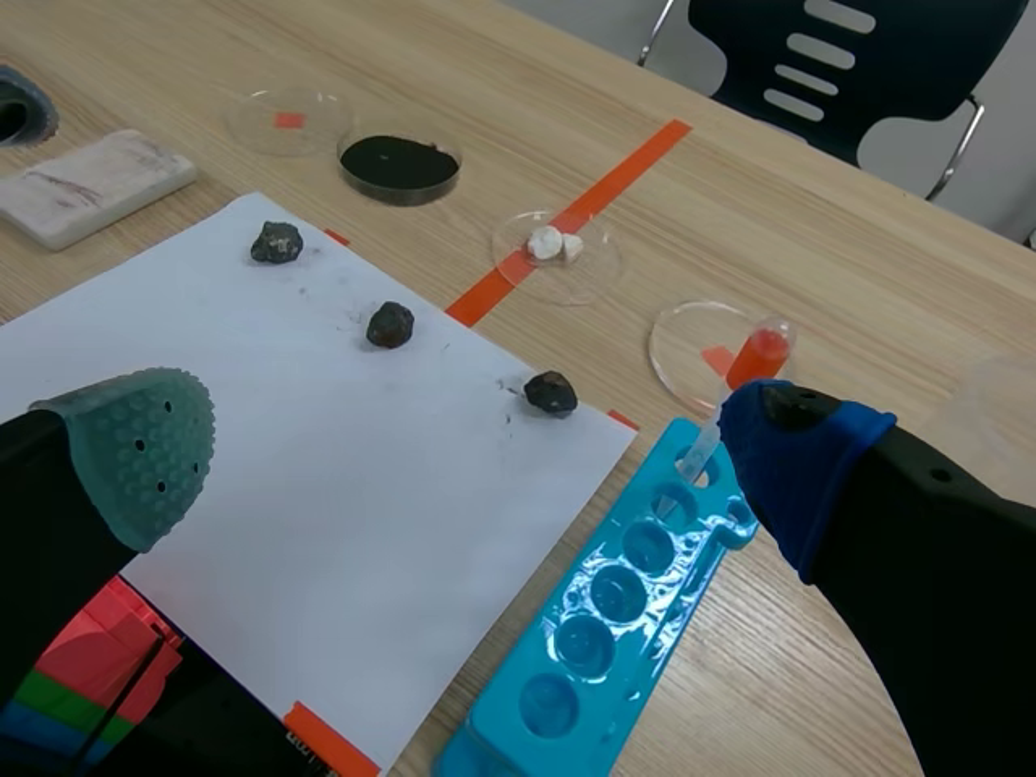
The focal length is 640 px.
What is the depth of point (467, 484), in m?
0.31
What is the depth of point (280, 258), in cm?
37.6
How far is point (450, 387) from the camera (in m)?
0.34
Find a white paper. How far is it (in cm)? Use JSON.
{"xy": [386, 494], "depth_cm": 30.1}
